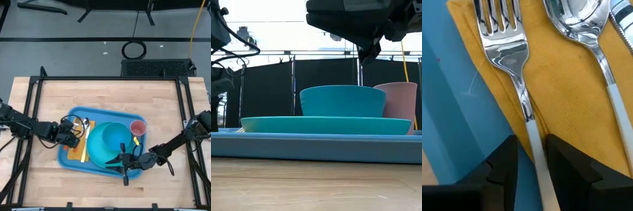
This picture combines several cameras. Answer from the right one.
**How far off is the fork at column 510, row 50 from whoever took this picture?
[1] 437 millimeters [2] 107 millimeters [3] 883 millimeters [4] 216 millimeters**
[2]

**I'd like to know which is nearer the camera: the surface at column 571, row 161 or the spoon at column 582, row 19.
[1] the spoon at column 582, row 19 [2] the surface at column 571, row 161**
[2]

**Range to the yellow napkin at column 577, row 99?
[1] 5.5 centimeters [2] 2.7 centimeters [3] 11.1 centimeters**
[3]

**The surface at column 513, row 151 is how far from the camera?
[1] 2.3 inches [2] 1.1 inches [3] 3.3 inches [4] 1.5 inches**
[3]

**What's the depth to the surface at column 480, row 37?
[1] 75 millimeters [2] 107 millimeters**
[2]

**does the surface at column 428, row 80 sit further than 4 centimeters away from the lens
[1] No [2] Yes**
[2]

